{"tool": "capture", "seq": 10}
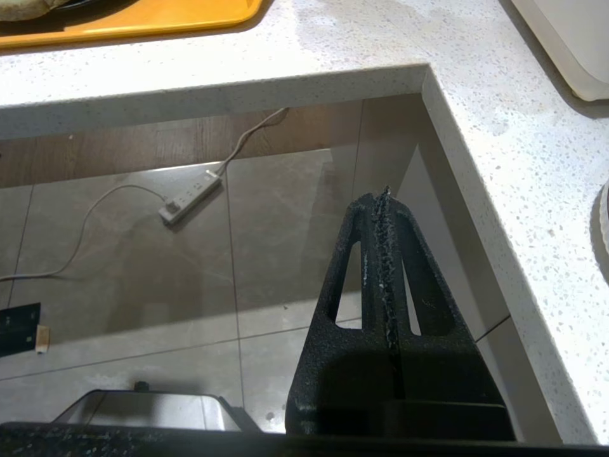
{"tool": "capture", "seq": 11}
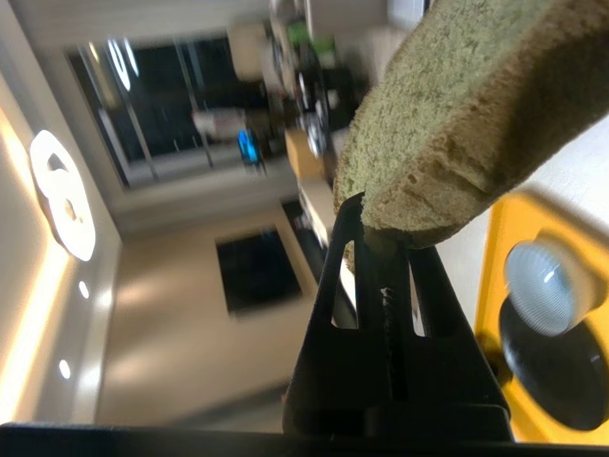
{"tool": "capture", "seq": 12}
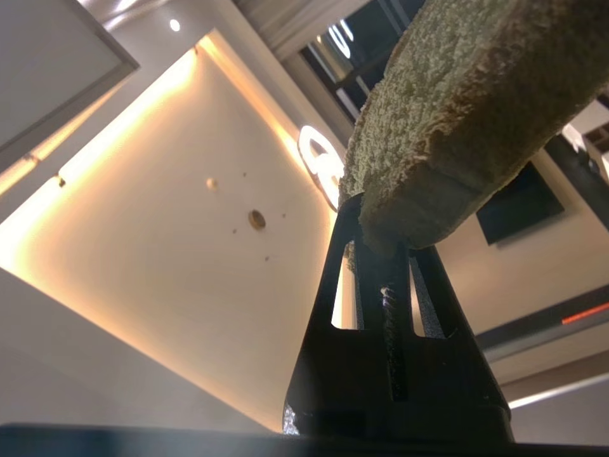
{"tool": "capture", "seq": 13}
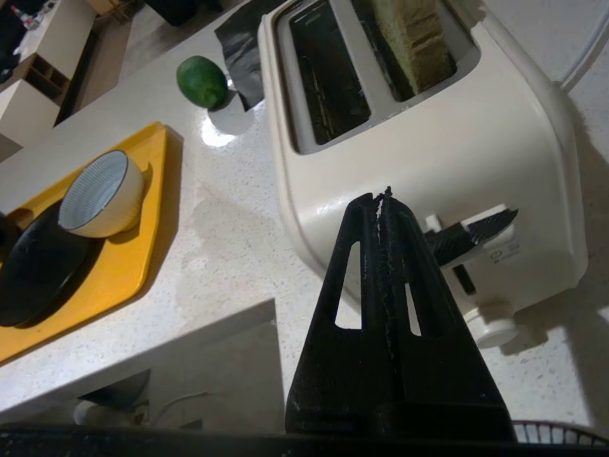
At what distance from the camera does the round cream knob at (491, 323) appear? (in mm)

Roughly 208mm from the viewpoint.

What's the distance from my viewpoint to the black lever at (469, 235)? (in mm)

The black lever at (469, 235) sits about 151mm away.

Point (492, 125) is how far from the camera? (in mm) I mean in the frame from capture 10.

Maybe 327mm.

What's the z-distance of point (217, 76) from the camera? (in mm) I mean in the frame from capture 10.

Point (217, 76) sits about 366mm away.

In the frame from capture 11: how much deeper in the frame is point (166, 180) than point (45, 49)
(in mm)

About 1125mm further away.

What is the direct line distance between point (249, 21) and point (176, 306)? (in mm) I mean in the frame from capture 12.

It comes to 3372mm.

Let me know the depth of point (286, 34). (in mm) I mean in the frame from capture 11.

Looks like 3623mm.

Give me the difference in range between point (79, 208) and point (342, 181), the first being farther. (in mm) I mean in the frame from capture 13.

Roughly 374mm farther from the camera.

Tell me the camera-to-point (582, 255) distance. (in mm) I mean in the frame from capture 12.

Approximately 3024mm.

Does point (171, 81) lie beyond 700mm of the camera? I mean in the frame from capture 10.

Nope

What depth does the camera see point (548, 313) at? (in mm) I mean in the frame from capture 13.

Point (548, 313) sits about 246mm away.

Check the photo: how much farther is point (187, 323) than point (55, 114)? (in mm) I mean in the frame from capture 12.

Point (187, 323) is farther by 1780mm.

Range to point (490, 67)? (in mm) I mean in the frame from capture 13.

The camera is 157mm from point (490, 67).

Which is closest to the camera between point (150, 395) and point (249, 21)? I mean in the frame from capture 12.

Should be point (150, 395).

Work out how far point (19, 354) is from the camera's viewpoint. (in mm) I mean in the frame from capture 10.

It's roughly 1127mm from the lens.

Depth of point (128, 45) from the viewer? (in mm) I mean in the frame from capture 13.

Somewhere near 3606mm.

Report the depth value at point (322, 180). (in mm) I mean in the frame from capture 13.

Roughly 169mm.

